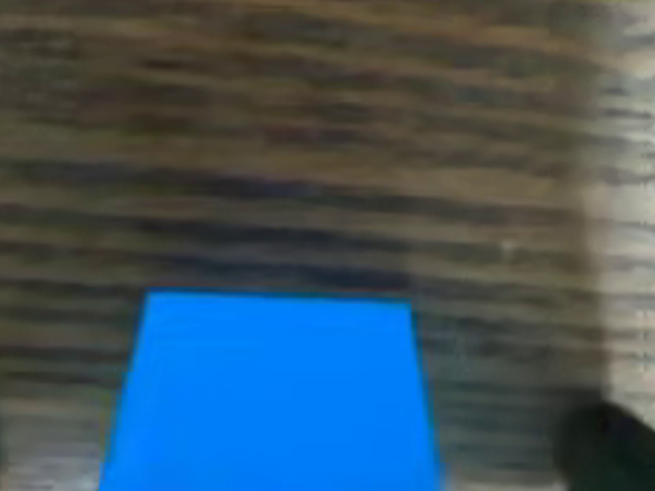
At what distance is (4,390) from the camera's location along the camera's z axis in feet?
0.314

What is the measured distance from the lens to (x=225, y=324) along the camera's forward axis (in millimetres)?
86

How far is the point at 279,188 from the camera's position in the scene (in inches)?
3.34

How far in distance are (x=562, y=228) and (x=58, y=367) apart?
5.2 cm

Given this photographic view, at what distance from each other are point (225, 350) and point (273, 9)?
3.0cm

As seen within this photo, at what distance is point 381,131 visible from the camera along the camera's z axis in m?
0.082

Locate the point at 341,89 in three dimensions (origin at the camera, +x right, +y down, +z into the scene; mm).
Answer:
(1, -14, 80)

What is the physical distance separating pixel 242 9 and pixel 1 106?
0.023 metres

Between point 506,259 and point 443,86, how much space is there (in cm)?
1.9

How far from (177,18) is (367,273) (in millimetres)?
30

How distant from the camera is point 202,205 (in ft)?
0.281

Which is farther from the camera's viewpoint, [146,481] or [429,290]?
[429,290]

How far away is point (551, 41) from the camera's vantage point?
7.9 centimetres

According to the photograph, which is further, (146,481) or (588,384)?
(588,384)

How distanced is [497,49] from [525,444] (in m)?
0.044

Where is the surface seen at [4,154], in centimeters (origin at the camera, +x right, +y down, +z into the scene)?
(-2.9, -0.8, 8.2)

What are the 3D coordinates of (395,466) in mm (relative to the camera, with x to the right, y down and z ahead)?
(5, 17, 73)

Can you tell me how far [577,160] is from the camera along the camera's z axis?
3.34 inches

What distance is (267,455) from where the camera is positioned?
73 mm

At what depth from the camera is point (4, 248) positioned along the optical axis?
8.7cm
